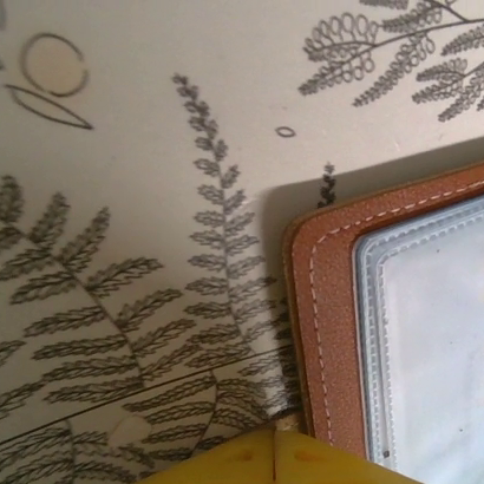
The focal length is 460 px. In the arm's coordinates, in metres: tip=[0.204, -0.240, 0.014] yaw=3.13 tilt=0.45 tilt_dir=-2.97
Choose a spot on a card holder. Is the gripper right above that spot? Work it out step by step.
Card holder: at (326, 319)
Where the gripper would land: (268, 445)
Error right in the picture ≈ 0.010 m
Error up in the picture ≈ 0.030 m
Picture right, in the arm's axes = (cos(yaw), sin(yaw)) = (cos(3.13), sin(3.13)) = (-1.000, 0.012)
Picture up, in the arm's axes = (-sin(yaw), cos(yaw)) = (-0.012, -1.000)
Move = error right × picture right + error up × picture up = 0.010 × (-1.000, 0.012) + 0.030 × (-0.012, -1.000) = (-0.010, -0.030) m
New position = tip + move = (0.204, -0.240) + (-0.010, -0.030) = (0.194, -0.270) m
Distance to move = √((-0.010)² + (-0.030)²) = 0.032 m
Lined up (within 0.02 m)? 0.032 ≥ 0.02, so no
